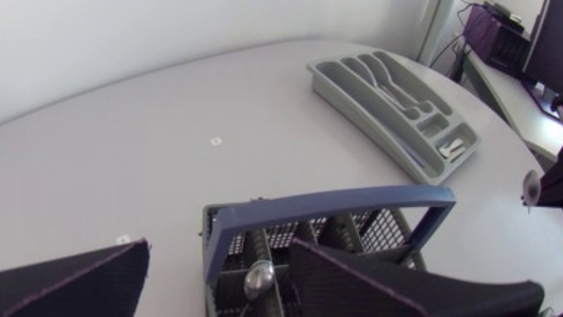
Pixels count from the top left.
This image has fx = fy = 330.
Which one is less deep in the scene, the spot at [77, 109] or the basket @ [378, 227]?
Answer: The basket @ [378, 227]
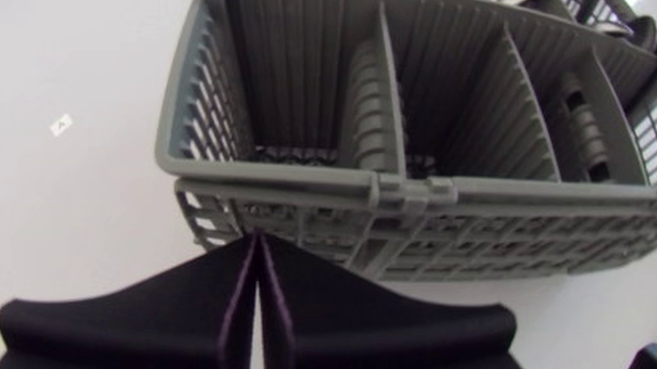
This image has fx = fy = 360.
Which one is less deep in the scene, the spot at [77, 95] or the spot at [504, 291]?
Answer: The spot at [504, 291]
